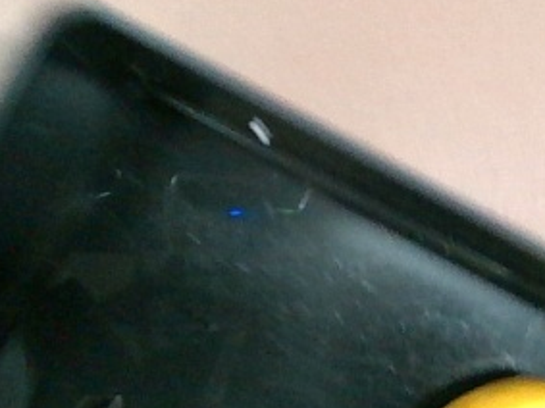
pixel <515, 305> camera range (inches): 12
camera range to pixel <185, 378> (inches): 12
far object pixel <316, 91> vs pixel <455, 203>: pixel <316, 91>
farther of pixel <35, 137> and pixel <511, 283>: pixel <511, 283>
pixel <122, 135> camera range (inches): 12
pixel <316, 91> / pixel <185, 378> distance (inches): 5
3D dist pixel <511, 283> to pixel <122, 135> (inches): 7
